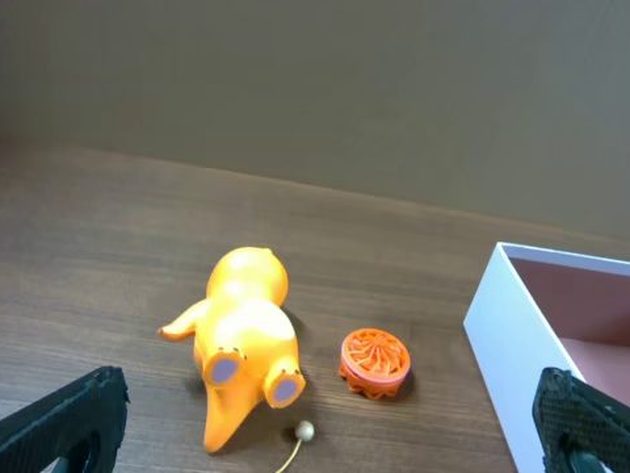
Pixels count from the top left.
[request] How far do the fingertips need to slide left or right to match up with the orange duck toy at (246, 343)?
[reply] The side offset from the fingertips to the orange duck toy at (246, 343) works out to 5cm to the left.
[request] distance from fingertips to the orange ridged disc at (374, 360)?
[reply] From the fingertips, the distance to the orange ridged disc at (374, 360) comes to 22cm.
[request] Along the approach axis only, how far from the fingertips to the orange duck toy at (246, 343)?
[reply] Along the gripper's pointing direction, the orange duck toy at (246, 343) lies ahead of the fingertips by 12cm.
